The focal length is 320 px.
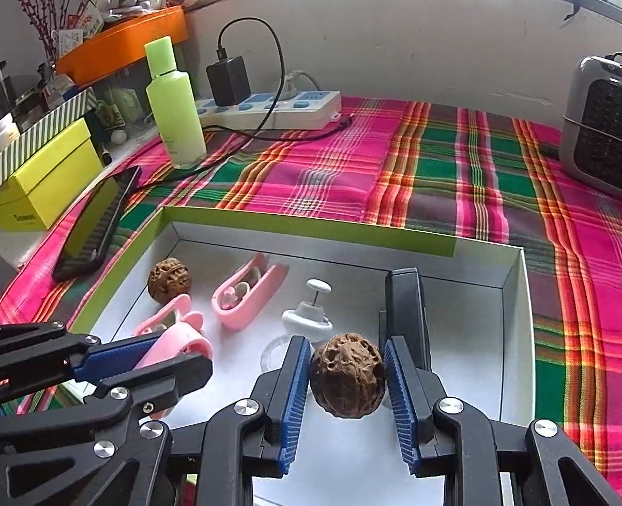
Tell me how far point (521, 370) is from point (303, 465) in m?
0.106

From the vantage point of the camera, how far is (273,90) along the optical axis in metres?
0.535

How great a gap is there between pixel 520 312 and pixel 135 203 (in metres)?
0.352

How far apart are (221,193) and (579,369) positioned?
0.302 metres

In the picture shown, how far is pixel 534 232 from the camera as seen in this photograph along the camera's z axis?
7.57 inches

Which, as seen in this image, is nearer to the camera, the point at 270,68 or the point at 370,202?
the point at 370,202

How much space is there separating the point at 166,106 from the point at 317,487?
1.142 feet

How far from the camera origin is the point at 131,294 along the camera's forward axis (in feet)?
0.650

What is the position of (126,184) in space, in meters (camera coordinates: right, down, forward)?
(-0.212, -0.078, 0.315)

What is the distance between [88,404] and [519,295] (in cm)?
19.2

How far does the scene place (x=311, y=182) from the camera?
0.263 m

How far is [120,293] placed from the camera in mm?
189

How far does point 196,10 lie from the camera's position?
46.1cm

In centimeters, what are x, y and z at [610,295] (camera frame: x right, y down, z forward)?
(20.0, 2.6, 14.1)

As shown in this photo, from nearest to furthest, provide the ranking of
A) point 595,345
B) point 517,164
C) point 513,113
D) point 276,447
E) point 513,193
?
point 276,447 → point 595,345 → point 513,193 → point 517,164 → point 513,113

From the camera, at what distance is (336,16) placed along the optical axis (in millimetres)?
408

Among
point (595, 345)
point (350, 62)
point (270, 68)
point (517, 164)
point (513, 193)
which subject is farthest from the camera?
point (270, 68)

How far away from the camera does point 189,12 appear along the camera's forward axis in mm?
464

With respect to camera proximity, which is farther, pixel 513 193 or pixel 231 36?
pixel 231 36

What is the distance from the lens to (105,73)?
1.275 feet

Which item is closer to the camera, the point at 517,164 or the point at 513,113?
the point at 517,164

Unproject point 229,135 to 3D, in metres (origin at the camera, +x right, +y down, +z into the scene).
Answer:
(-0.106, -0.150, 0.380)

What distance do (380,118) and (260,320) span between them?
0.957 ft
